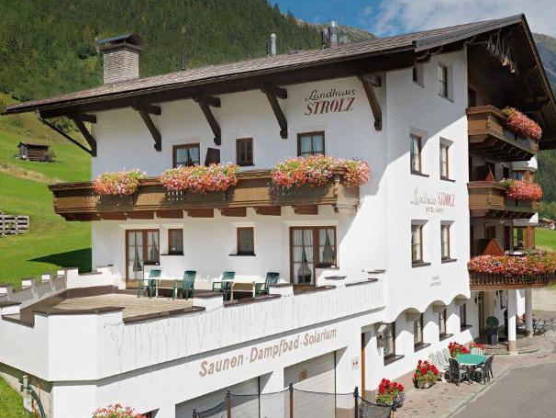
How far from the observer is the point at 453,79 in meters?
23.7

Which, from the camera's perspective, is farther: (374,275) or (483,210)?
(483,210)

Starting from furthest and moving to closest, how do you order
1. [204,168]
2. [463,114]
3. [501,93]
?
[501,93] > [463,114] > [204,168]

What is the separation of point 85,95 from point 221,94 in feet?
23.0

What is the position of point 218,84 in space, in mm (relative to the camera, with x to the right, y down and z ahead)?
(-1926, -4136, 20836)

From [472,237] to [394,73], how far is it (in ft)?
35.2

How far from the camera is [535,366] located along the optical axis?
76.3 ft

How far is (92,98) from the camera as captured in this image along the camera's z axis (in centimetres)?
2370

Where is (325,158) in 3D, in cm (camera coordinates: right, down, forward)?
(144, -151, 1822)

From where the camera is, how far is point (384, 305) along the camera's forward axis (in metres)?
19.1

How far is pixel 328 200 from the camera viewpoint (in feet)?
59.6

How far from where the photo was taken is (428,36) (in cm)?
1965

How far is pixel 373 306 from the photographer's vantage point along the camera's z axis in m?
18.5

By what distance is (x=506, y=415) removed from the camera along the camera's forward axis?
17.1 metres

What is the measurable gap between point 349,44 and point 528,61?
959cm

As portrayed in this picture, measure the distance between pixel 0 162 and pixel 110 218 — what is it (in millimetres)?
43062

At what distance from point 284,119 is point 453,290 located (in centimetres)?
965

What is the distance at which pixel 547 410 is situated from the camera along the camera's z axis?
17.5m

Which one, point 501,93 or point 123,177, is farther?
point 501,93

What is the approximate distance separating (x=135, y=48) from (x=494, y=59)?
54.4 feet

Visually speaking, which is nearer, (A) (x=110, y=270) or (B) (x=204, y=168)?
(B) (x=204, y=168)

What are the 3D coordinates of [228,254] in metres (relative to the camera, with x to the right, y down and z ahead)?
(-1.77, 1.69, 22.23)

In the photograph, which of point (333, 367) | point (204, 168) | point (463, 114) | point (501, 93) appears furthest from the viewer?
point (501, 93)
